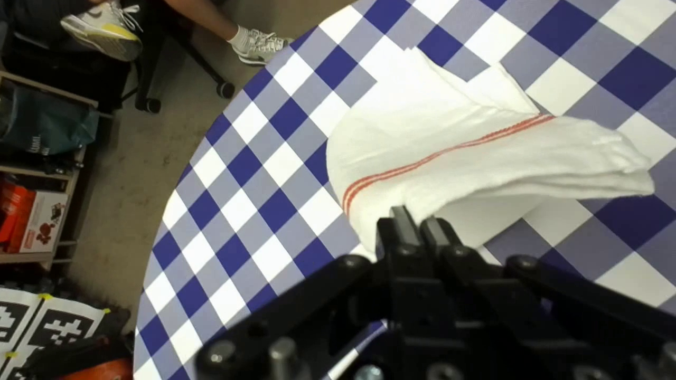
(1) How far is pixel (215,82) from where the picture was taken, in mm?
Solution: approx. 1556 millimeters
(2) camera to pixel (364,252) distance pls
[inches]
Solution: approx. 16.9 inches
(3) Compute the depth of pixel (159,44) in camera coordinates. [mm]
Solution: approx. 1621 millimeters
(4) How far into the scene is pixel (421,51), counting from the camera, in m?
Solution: approx. 0.424 meters
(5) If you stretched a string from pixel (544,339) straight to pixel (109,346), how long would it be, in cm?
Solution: approx. 175.2 centimeters
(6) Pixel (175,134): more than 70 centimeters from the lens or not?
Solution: yes
